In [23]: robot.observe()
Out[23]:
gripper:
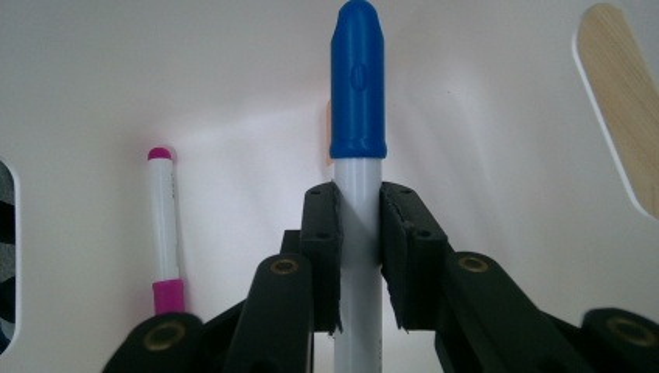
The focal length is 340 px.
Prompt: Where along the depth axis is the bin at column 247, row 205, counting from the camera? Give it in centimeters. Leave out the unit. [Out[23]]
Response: 22.2

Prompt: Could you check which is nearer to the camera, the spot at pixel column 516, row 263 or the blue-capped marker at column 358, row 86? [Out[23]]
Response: blue-capped marker at column 358, row 86

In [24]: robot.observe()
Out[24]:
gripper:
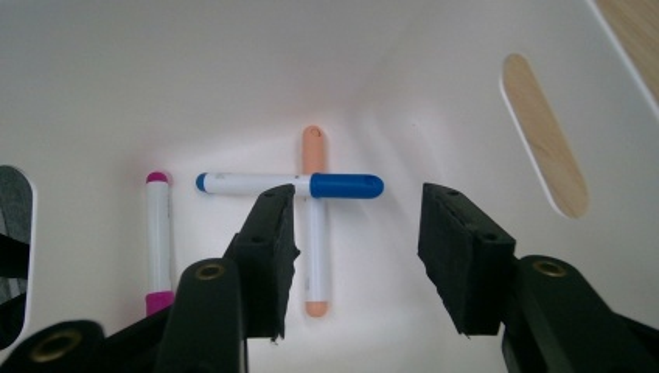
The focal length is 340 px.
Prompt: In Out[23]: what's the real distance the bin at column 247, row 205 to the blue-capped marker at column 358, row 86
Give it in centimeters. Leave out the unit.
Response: 14.8

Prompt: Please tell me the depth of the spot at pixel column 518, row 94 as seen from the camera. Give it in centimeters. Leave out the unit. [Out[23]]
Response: 18.0

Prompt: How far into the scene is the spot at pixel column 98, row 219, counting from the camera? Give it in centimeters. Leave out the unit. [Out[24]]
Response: 20.9

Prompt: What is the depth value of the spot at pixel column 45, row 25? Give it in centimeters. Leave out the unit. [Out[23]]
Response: 13.9

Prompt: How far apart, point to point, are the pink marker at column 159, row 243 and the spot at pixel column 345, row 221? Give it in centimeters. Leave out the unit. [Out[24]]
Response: 12.9

